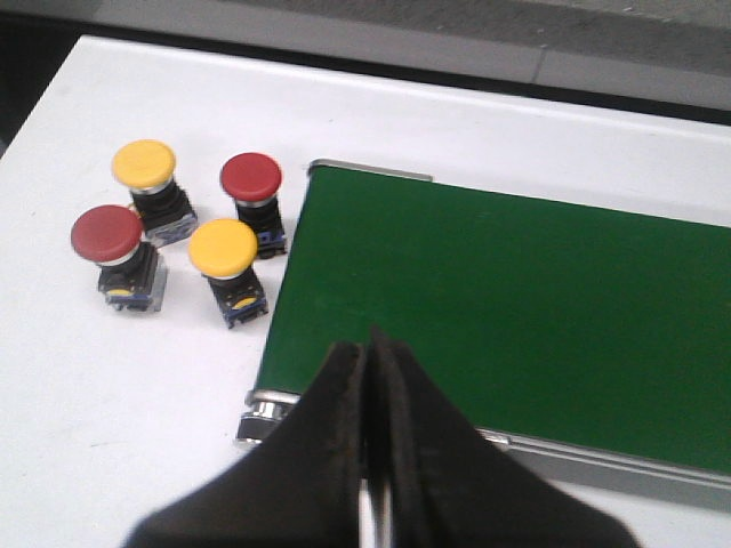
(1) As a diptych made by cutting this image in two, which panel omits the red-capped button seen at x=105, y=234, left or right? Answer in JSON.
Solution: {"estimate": "right"}
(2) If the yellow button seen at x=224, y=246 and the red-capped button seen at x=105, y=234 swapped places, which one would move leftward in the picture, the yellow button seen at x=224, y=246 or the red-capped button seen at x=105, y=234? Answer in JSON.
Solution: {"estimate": "the yellow button"}
